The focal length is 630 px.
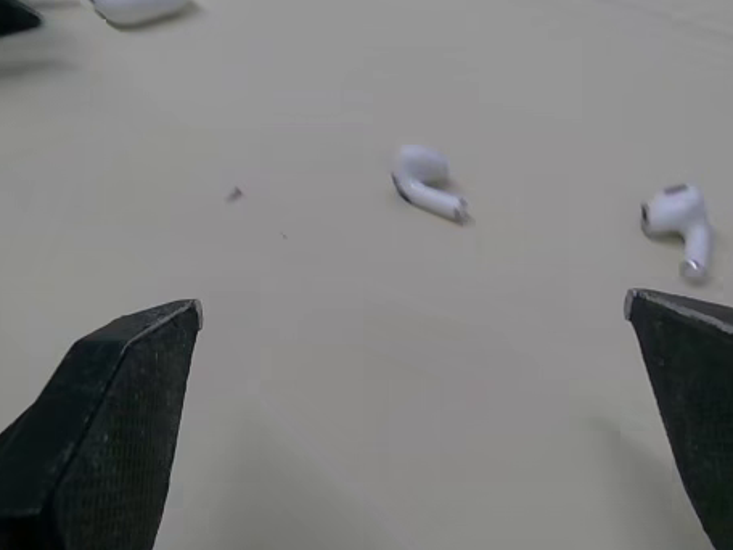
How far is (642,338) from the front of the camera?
0.099m

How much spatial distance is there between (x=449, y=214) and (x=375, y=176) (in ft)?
0.104

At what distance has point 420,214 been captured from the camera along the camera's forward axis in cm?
19.2

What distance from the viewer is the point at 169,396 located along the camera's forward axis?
8.8cm

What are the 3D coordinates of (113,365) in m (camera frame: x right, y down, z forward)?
(-0.029, 0.010, 0.071)

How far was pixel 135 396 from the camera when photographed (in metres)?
0.075

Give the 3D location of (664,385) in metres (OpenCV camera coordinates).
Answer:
(0.044, 0.016, 0.092)

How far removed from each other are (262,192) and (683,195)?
0.125m

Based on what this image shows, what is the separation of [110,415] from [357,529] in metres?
0.054

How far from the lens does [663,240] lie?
6.95 inches

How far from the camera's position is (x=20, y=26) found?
0.286m

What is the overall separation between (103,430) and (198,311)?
3.7 centimetres

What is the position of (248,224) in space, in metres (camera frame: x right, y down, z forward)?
(-0.036, -0.015, 0.192)

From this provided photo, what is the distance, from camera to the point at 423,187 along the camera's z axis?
0.195 m

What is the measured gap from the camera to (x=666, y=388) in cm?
9.2

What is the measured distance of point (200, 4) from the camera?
319 mm

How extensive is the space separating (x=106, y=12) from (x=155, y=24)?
23 mm
